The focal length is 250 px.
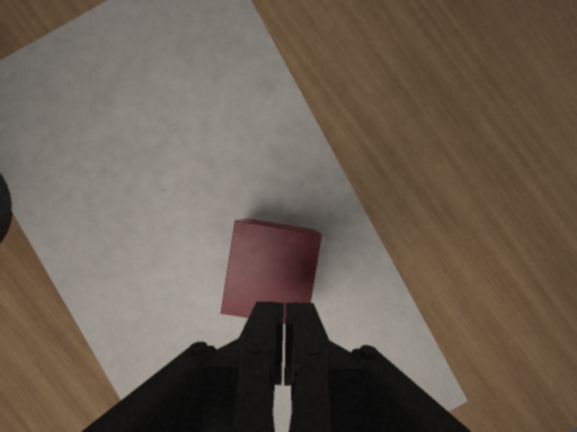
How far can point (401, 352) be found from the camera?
0.643 ft

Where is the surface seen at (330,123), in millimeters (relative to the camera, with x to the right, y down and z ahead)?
(32, -71, 192)

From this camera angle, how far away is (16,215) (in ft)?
0.63

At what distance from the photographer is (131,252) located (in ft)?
0.64

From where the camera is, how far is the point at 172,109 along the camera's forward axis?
19.1cm

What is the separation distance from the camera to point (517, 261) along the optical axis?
0.641ft

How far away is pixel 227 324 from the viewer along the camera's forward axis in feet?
0.64

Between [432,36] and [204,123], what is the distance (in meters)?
0.18

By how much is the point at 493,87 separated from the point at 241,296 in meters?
0.24

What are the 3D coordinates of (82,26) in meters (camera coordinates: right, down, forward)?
(-0.154, -0.142, 0.189)

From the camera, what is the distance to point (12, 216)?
194 millimetres

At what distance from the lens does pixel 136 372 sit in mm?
196

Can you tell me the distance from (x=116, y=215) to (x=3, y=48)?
0.15 metres

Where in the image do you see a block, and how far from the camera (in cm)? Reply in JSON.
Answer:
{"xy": [269, 266], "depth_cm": 15.1}

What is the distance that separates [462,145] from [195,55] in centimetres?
21.4
